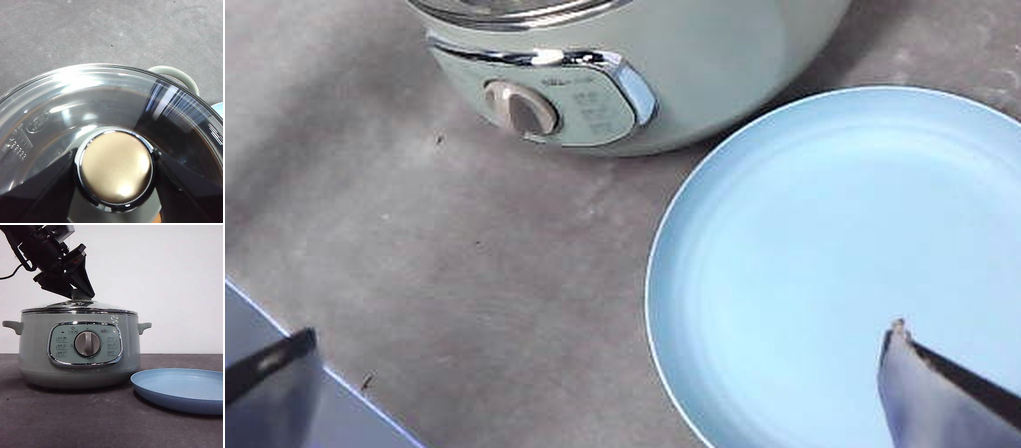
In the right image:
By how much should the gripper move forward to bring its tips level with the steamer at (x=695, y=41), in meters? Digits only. 0.244
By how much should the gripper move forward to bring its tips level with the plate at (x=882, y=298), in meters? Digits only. 0.210
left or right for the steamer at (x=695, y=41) right
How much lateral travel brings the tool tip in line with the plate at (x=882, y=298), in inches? right by 5.0
